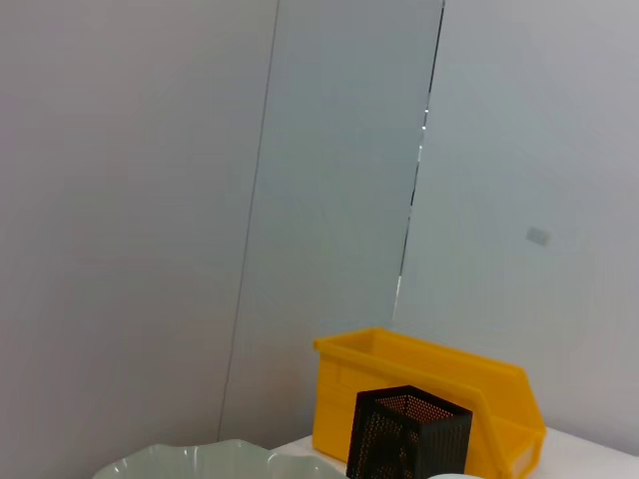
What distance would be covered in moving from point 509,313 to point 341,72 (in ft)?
1.43

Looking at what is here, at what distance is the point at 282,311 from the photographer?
71.3 cm

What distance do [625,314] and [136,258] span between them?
65.6 cm

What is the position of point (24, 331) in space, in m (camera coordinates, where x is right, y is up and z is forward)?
(-0.210, -0.066, 0.449)

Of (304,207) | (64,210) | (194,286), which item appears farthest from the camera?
(304,207)

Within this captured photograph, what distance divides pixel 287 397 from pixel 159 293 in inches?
10.63

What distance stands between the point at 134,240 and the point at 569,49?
0.67 metres

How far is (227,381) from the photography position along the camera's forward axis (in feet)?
2.13

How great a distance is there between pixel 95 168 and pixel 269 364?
0.33 m

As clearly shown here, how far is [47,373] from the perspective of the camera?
18.51 inches

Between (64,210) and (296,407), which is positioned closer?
(64,210)

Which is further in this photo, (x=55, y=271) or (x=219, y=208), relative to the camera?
(x=219, y=208)

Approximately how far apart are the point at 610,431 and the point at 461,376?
30.6cm

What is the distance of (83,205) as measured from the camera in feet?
1.55

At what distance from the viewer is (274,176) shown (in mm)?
661

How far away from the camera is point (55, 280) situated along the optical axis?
0.46m

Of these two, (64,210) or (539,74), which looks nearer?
(64,210)

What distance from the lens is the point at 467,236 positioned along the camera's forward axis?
0.93 meters

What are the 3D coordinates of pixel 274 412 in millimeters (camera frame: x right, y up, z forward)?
(-46, -205, 730)

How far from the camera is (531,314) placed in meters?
0.89

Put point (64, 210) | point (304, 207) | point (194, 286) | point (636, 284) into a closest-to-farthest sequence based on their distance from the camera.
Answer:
point (64, 210) < point (194, 286) < point (304, 207) < point (636, 284)

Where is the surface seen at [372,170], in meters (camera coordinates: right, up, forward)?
(0.084, 0.100, 0.845)

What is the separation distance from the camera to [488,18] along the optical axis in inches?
36.02
